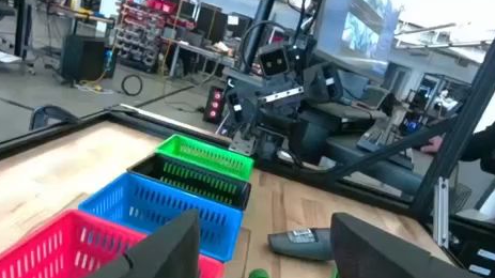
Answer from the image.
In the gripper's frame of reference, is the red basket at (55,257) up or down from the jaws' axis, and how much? You'd move 13.3 centimeters down.
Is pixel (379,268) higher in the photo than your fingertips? No.
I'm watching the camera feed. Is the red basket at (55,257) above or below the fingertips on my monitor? In the photo, the red basket at (55,257) is below the fingertips.
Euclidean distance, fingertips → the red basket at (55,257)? Close to 28.1 centimeters.
